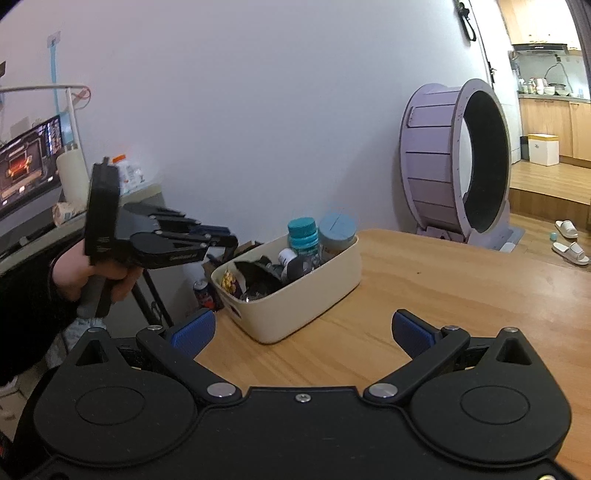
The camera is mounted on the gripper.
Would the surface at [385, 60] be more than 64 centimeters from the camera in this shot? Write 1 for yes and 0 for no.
1
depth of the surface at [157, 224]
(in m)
About 0.262 meters
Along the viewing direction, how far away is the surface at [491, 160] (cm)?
About 135.4 centimeters
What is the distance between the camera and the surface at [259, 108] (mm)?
About 894 millimeters
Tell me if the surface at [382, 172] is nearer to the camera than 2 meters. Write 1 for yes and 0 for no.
1
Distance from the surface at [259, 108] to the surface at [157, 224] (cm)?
About 78.7 centimeters
